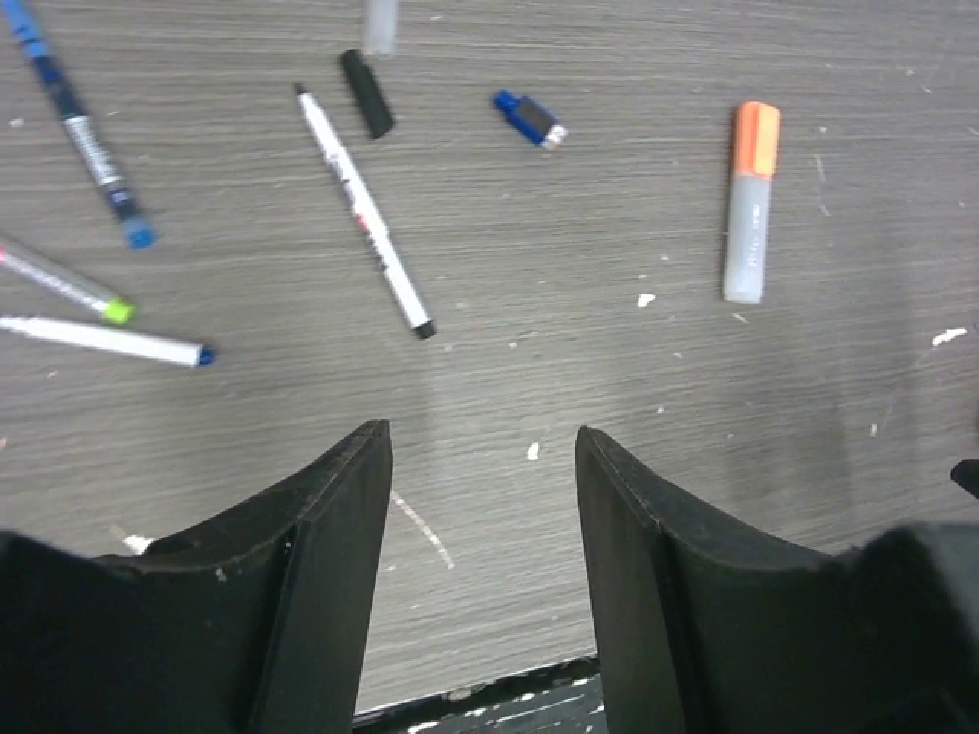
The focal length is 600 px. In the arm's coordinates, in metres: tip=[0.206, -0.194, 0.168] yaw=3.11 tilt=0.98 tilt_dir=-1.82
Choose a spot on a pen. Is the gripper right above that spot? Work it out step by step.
Pen: pixel (364, 213)
Where the gripper would land: (386, 420)
Offset right in the picture ≈ -0.014 m
Offset up in the picture ≈ 0.099 m
Picture right, in the arm's axes = (cos(yaw), sin(yaw)) = (cos(3.11), sin(3.11)) = (-1.000, 0.032)
Picture up, in the arm's axes = (-sin(yaw), cos(yaw)) = (-0.032, -1.000)
Move = offset right × picture right + offset up × picture up = -0.014 × (-1.000, 0.032) + 0.099 × (-0.032, -1.000) = (0.011, -0.099) m
Goal = tip + move = (0.206, -0.194) + (0.011, -0.099) = (0.217, -0.293) m
Length of the move = √(0.011² + (-0.099)²) = 0.100 m
Lined up (within 0.02 m)? 0.100 ≥ 0.02, so no
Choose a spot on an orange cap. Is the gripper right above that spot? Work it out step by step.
Orange cap: pixel (756, 129)
Where the gripper would land: (386, 420)
Offset right in the picture ≈ 0.203 m
Offset up in the picture ≈ 0.167 m
Picture right, in the arm's axes = (cos(yaw), sin(yaw)) = (cos(3.11), sin(3.11)) = (-1.000, 0.032)
Picture up, in the arm's axes = (-sin(yaw), cos(yaw)) = (-0.032, -1.000)
Move = offset right × picture right + offset up × picture up = 0.203 × (-1.000, 0.032) + 0.167 × (-0.032, -1.000) = (-0.208, -0.161) m
Goal = tip + move = (0.206, -0.194) + (-0.208, -0.161) = (-0.002, -0.355) m
Length of the move = √((-0.208)² + (-0.161)²) = 0.263 m
Lined up (within 0.02 m)? 0.263 ≥ 0.02, so no
